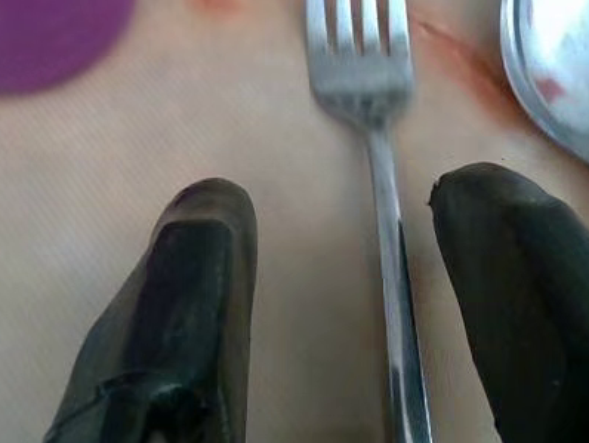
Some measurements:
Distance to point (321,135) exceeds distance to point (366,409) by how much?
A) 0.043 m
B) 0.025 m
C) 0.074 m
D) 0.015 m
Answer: B
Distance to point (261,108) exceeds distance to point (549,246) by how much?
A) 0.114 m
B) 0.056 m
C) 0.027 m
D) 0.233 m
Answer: B
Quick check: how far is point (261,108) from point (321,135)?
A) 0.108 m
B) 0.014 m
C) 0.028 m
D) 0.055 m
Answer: B
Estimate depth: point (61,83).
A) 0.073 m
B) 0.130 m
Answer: B
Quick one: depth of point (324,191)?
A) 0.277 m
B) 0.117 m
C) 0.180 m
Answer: B
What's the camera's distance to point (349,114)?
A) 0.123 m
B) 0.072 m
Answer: A
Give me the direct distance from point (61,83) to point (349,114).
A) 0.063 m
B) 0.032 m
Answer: A
